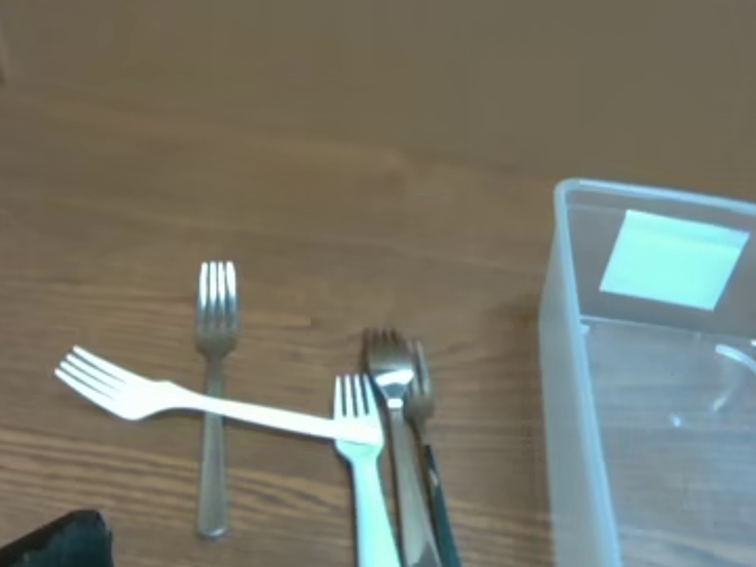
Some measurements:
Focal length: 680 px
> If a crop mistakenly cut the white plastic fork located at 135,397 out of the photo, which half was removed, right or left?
Left.
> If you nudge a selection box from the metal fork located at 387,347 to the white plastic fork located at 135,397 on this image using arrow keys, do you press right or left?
Left.
